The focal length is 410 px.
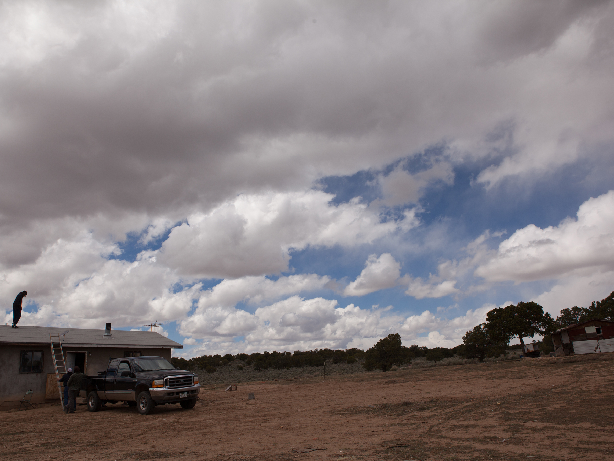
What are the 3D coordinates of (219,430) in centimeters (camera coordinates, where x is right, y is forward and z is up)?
(-231, 1072, -527)

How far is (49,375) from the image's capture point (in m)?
18.9

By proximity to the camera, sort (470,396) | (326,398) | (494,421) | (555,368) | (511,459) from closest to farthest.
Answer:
(511,459), (494,421), (470,396), (326,398), (555,368)

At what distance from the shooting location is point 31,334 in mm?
19594

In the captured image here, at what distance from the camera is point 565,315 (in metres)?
70.0

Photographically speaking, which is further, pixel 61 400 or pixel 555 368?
pixel 555 368

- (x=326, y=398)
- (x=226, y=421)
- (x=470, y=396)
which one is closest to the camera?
(x=226, y=421)

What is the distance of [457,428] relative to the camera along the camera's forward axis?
9.21m

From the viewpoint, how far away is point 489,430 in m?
8.84

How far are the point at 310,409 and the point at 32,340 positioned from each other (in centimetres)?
1381

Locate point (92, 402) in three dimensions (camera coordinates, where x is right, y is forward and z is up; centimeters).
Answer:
(-878, 1635, -702)

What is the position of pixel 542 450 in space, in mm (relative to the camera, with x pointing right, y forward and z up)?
(3853, 6925, -3613)

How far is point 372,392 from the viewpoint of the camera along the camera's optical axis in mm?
19022

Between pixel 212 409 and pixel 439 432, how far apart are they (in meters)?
9.51

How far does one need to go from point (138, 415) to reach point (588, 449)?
532 inches

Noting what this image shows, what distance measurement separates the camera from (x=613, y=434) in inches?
307

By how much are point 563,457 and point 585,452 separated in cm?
52

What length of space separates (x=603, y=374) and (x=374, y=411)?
441 inches

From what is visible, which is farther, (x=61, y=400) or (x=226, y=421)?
(x=61, y=400)

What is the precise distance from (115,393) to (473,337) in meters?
37.8

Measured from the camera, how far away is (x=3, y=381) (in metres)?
17.6

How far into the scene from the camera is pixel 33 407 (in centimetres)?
1787

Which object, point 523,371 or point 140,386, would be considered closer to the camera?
point 140,386
